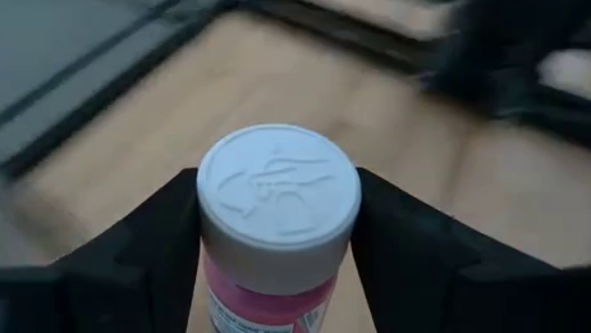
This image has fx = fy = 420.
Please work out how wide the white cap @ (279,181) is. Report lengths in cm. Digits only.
3.4
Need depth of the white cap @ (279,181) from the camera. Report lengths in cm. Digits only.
9.4
